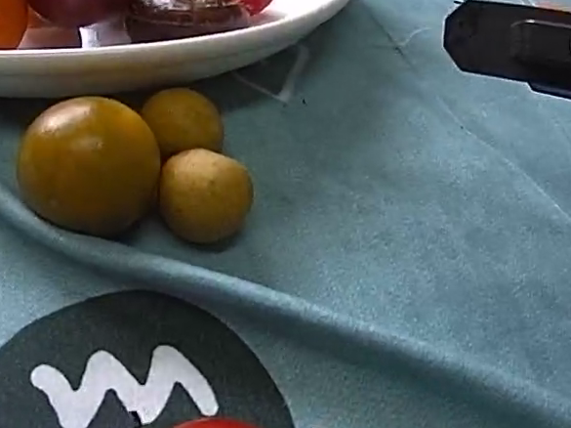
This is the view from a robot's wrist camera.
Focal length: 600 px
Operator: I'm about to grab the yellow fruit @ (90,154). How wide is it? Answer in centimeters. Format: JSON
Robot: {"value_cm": 3.7}
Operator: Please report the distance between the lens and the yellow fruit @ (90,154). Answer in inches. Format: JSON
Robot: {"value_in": 5.7}
